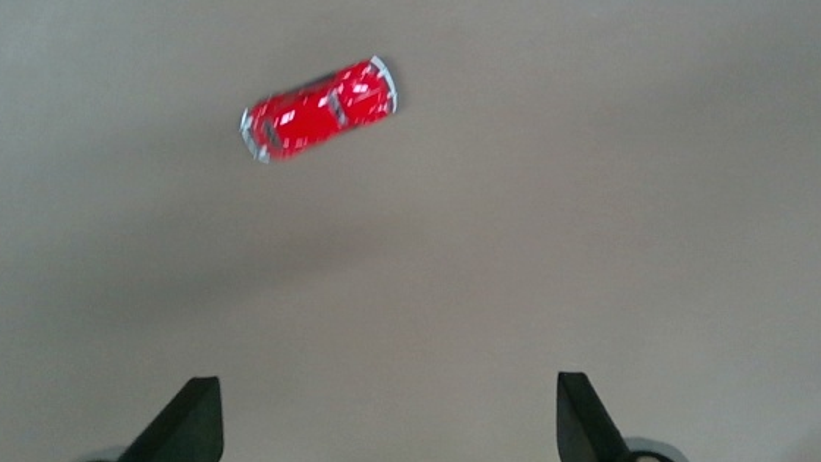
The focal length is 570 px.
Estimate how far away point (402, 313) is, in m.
0.499
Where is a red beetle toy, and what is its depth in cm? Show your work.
Location: (321, 109)
Edges: (245, 141), (393, 80)
Span in the image = √((393 − 245)² + (141 − 80)²) = 160 px
Real span ≈ 12.2 cm
Depth = focal length × real span / span in the image = 570 × 12.2 / 160 = 43.5 cm
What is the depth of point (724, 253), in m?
0.509
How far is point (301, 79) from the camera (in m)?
0.431
